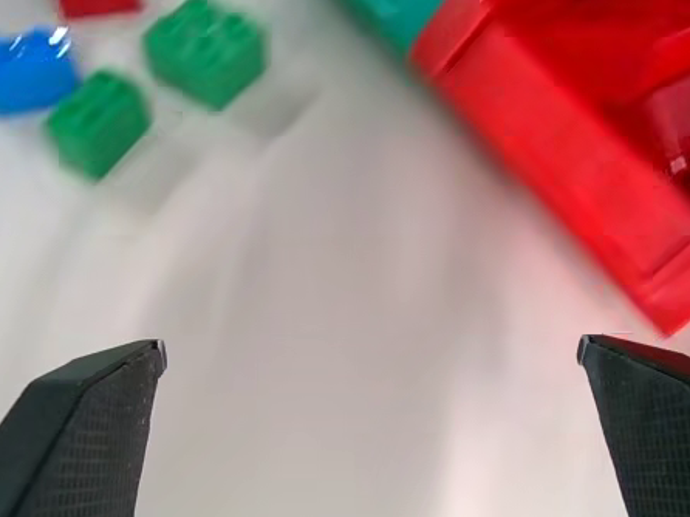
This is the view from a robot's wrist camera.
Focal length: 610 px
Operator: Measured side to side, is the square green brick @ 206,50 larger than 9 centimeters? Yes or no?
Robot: No
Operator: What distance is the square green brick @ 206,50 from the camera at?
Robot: 8.8 inches
